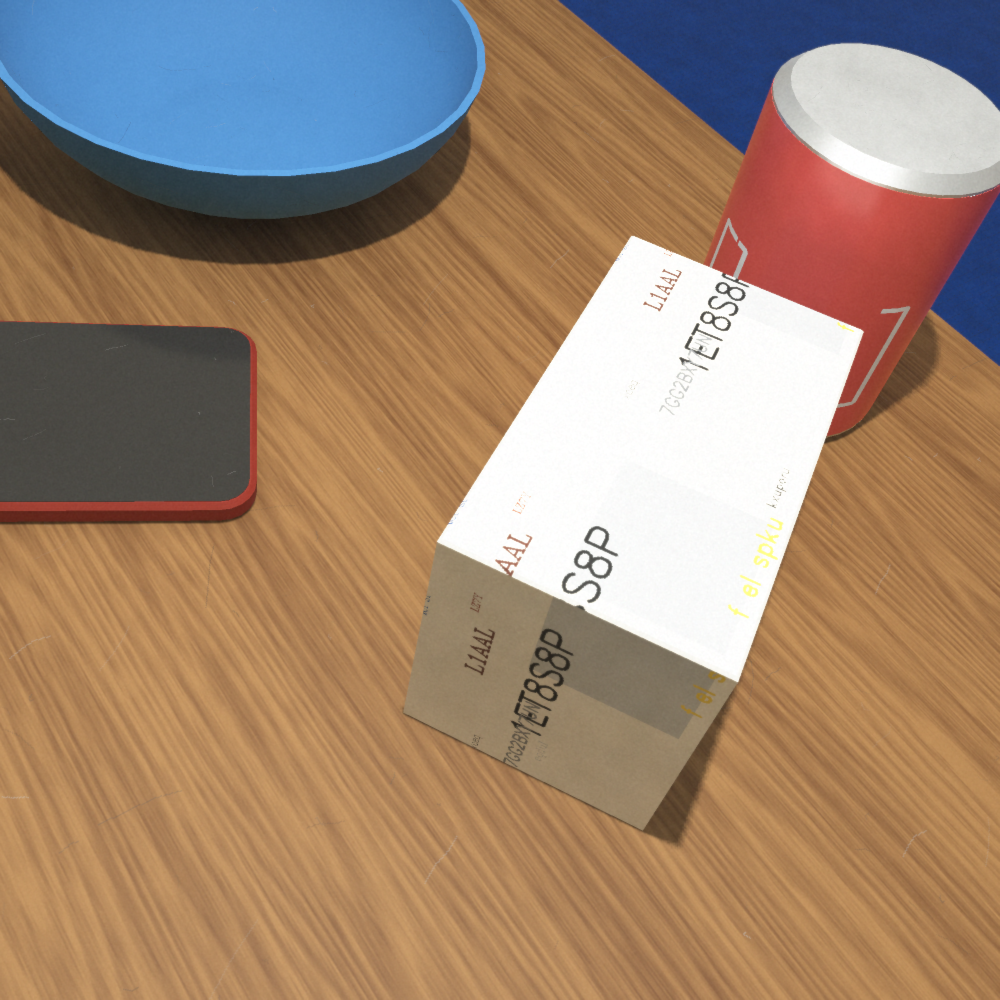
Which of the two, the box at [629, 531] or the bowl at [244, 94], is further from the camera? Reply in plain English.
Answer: The bowl.
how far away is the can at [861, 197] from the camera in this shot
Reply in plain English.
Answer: Roughly 31.9 centimetres from the viewpoint.
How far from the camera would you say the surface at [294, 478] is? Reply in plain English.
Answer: Around 35.3 centimetres.
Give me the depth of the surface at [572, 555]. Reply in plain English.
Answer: Depth: 25.1 centimetres.
